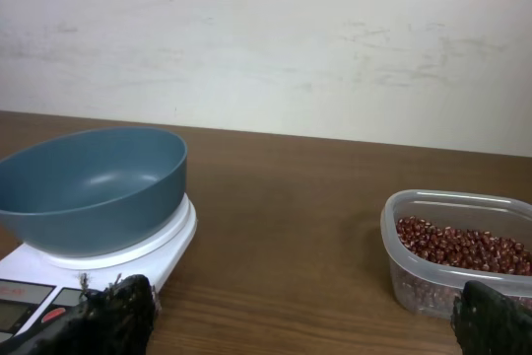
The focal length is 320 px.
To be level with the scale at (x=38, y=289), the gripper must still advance 5.1 in.
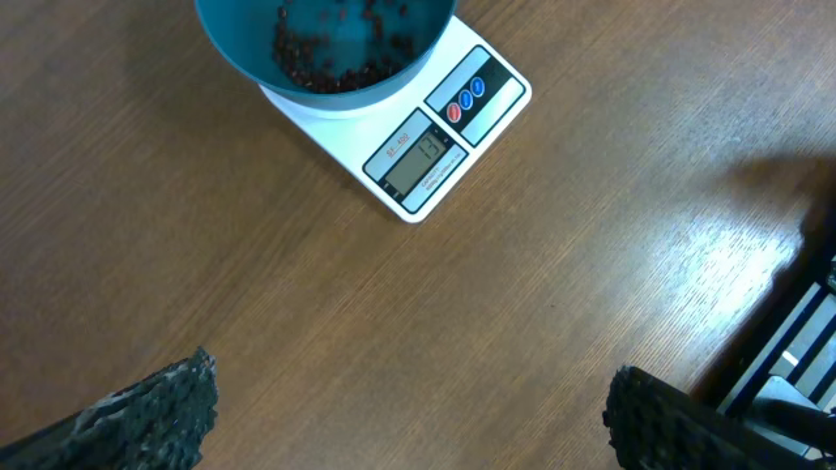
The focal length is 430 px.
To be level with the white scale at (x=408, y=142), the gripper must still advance 10.3 in.
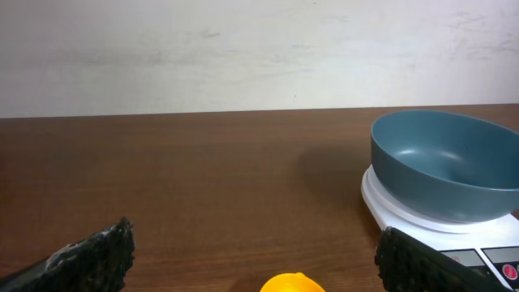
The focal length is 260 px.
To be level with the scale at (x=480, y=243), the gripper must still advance 5.0 in.
